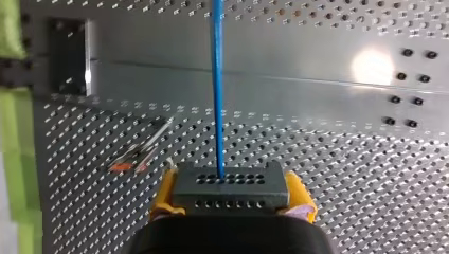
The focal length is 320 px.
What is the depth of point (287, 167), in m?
0.462
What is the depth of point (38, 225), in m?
0.511
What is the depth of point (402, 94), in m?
0.423
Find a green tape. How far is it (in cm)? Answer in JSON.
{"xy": [16, 102], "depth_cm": 45.6}
